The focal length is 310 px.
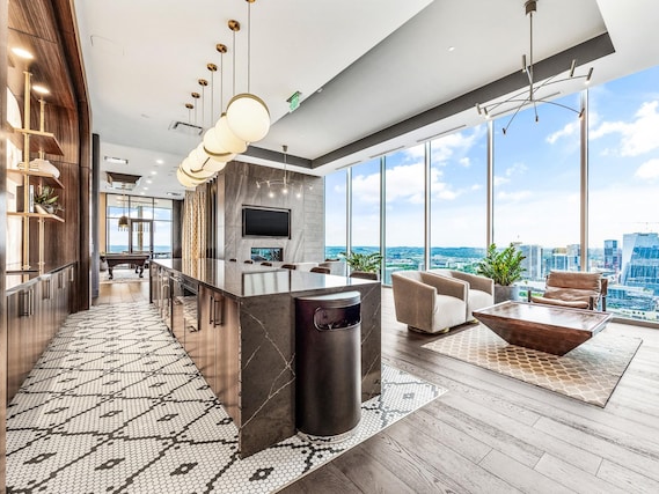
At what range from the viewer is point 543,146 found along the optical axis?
4.99 m

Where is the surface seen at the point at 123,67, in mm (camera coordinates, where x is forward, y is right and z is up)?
(3841, -2482, 2176)

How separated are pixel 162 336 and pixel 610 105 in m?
6.93

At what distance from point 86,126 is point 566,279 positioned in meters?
7.60

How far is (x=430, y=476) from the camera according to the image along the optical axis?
148cm

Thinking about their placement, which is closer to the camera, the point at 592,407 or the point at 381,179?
the point at 592,407

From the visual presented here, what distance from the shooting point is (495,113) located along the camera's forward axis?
4.78 meters

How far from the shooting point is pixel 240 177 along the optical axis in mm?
7906

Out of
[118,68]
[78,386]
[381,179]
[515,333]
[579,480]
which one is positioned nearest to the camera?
[579,480]

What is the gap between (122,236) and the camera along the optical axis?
14.1 meters

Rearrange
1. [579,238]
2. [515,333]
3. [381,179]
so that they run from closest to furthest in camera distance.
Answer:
[515,333] → [579,238] → [381,179]

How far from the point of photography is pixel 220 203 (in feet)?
25.8

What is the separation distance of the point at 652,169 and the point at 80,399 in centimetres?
683

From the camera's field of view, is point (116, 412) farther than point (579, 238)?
No

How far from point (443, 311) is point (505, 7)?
10.9 ft

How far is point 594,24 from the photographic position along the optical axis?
3.12 metres

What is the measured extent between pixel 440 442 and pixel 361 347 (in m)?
0.73

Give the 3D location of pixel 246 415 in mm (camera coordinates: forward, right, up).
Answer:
(1661, -439, -905)

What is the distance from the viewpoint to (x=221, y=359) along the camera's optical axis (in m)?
1.98

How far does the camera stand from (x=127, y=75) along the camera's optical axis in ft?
13.2

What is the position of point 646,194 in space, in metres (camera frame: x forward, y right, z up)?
(4.03, 4.42, 0.72)

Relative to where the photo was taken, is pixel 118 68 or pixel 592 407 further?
pixel 118 68

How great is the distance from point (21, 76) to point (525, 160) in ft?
23.1
